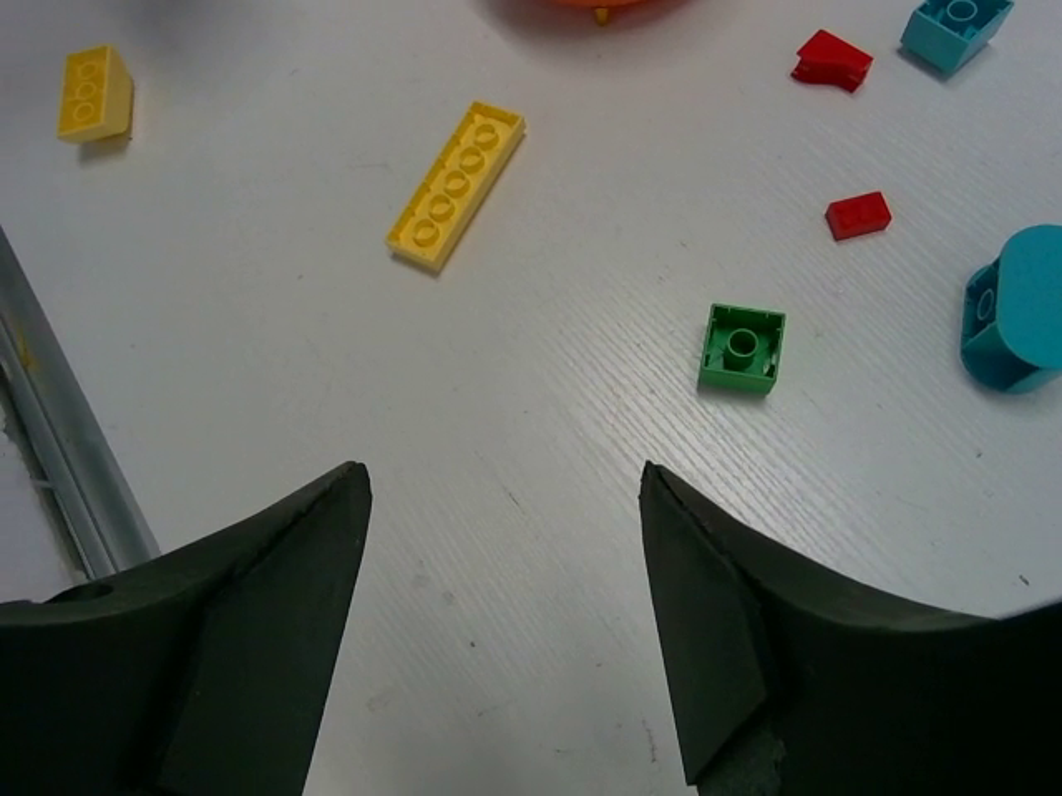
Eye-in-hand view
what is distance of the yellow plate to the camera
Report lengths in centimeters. 34.6 centimetres.
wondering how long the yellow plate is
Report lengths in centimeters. 10.0 centimetres.
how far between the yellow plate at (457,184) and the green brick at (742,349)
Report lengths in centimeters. 17.2 centimetres.
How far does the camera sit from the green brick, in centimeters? 29.1 centimetres.
